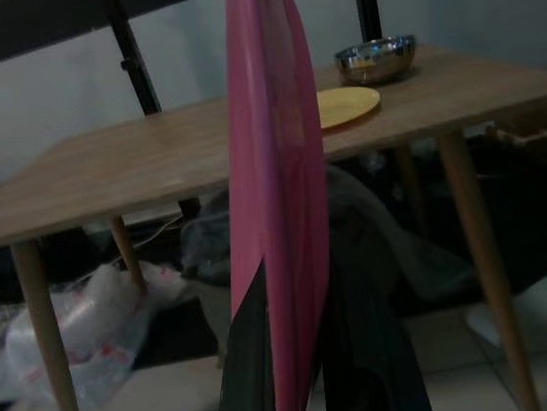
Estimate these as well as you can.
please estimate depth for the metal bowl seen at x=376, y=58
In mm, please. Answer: 735 millimetres
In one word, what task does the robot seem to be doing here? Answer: Carrying
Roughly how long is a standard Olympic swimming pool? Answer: About 50 metres
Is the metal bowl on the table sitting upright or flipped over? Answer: The metal bowl is sitting upright.
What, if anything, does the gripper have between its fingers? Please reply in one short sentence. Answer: It is holding a thin pink object, which looks like a plate seen edge-on.
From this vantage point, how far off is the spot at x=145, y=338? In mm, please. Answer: 1192 millimetres
